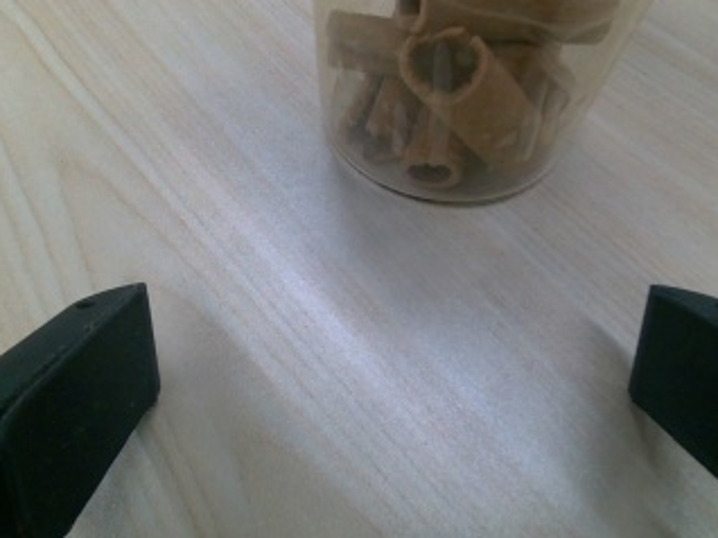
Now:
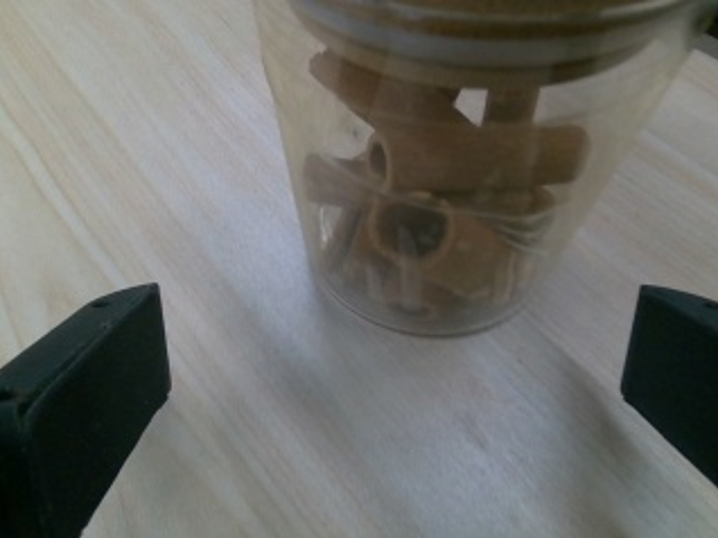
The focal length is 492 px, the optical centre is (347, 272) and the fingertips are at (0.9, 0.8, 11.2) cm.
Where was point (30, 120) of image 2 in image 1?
[32, 0]
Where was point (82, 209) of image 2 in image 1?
[91, 84]
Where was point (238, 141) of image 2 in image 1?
[252, 27]
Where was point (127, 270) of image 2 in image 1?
[141, 141]
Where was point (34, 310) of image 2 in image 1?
[46, 176]
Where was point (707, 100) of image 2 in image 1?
out of view
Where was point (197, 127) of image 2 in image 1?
[209, 13]
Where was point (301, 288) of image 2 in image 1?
[319, 160]
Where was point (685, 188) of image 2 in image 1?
[698, 82]
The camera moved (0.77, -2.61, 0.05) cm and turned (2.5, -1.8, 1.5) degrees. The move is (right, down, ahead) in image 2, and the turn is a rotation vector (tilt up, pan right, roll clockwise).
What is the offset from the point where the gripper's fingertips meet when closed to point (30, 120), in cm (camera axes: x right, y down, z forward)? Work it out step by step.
In image 1: (32, 0)
Lens distortion: small
Corrected for the turn = (32, 0) rotated by (-2.5, 1.8, -1.5) degrees = (54, 40)
Disparity in y = 40 - 120 = -80 px
Pixels from centre = 40 - 272 = -232 px
Depth = (focal length × move down - pixels from centre × move ahead) / disparity = (492 × (-2.61) - (-232) × 0.05) / (-80) = (-1284.12 - (-11.6)) / (-80) = -1272.52 / (-80) = 15.9 cm
Right of the camera ≈ -10.4 cm
Down from the camera ≈ -5.0 cm
From the fingertips = (right, down, depth) - fingertips = (-10.4, -5.0, 15.9) - (0.9, 0.8, 11.2) = (-11.3, -5.8, 4.7) cm
Would the fingertips close on that exact spot? no
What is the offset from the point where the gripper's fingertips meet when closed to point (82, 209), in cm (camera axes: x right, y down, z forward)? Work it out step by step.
In image 1: (91, 84)
Lens distortion: small
Corrected for the turn = (91, 84) rotated by (-2.5, 1.8, -1.5) degrees = (110, 117)
Disparity in y = 117 - 209 = -92 px
Pixels from centre = 117 - 272 = -155 px
Depth = (focal length × move down - pixels from centre × move ahead) / disparity = (492 × (-2.61) - (-155) × 0.05) / (-92) = (-1284.12 - (-7.75)) / (-92) = -1276.37 / (-92) = 13.9 cm
Right of the camera = (x - centre x) × depth / focal length = (82 - 347) × 13.9 / 492 = -7.5 cm
Down from the camera = (y - centre y) × depth / focal length = (209 - 272) × 13.9 / 492 = -1.8 cm
From the fingertips = (right, down, depth) - fingertips = (-7.5, -1.8, 13.9) - (0.9, 0.8, 11.2) = (-8.4, -2.6, 2.7) cm
Would the fingertips close on that exact spot? no
